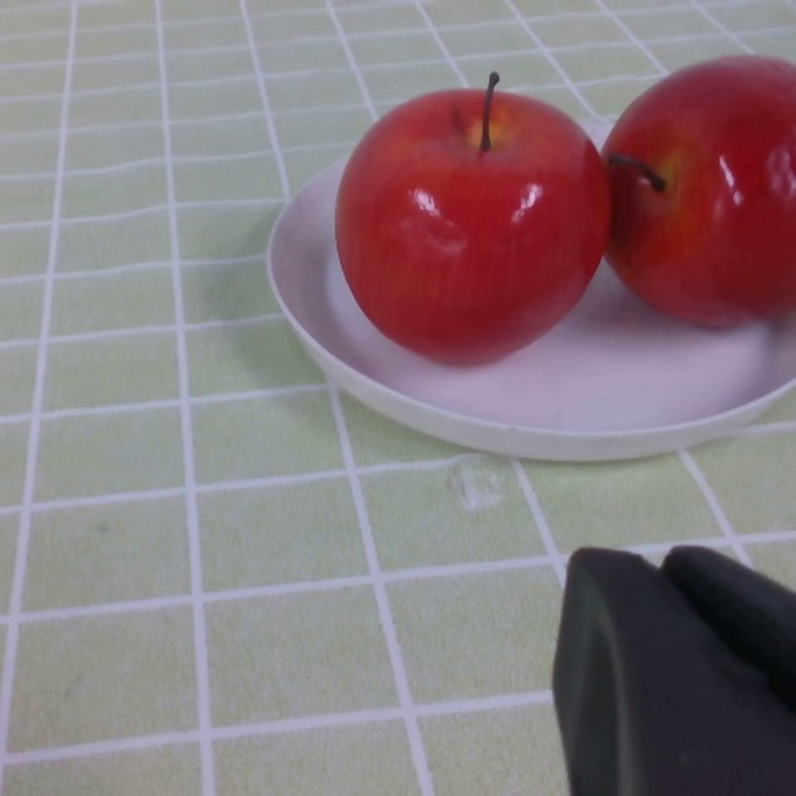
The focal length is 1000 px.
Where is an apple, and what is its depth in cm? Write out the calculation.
Position in the image: (473, 214)
Edge pixels: (398, 342), (538, 99)
Apparent size = sqrt((538 - 398)^2 + (342 - 99)^2) = 280 px
Actual size: about 8.2 cm
Distance from the camera = focal length * actual size / apparent size = 1000 * 8.2 / 280 = 29.3 cm
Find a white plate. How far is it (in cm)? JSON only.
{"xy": [624, 382], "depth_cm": 31.1}
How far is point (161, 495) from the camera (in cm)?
29.0
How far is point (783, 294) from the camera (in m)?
0.283
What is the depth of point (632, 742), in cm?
7.1
